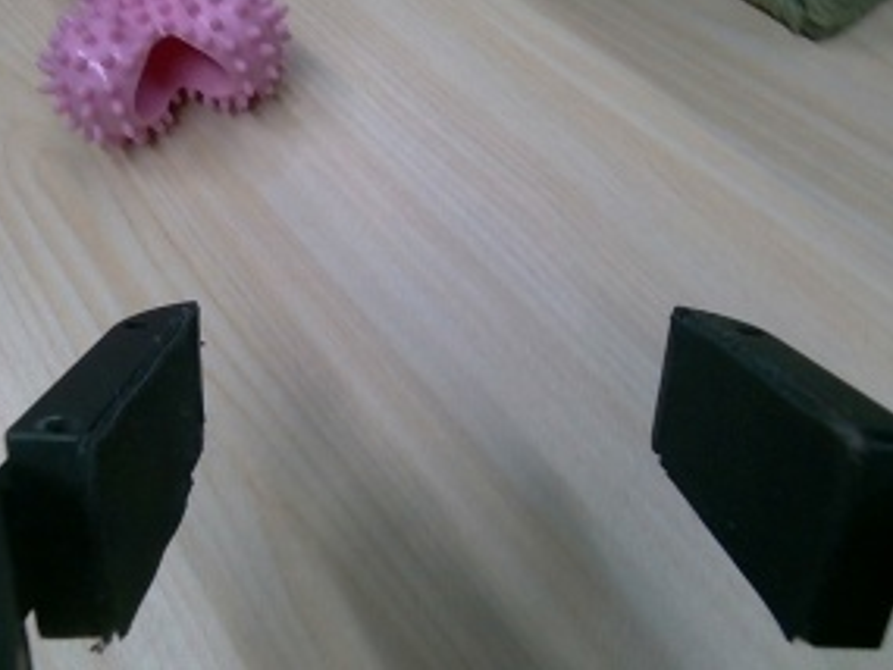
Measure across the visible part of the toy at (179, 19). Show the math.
Real size ≈ 5.4 cm
Endpoints: (50, 35), (286, 6)
Size in the image = √((286 - 50)² + (35 - 6)²) = 238 px
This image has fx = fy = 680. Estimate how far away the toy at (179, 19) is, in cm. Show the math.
Distance from the camera = focal length × real size / size in the image = 680 × 5.4 / 238 = 15.4 cm
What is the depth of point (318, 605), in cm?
12.3
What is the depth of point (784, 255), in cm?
14.7
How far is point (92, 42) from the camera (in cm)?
15.2
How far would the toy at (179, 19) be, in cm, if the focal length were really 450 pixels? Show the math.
Distance from the camera = focal length × real size / size in the image = 450 × 5.4 / 238 = 10.2 cm
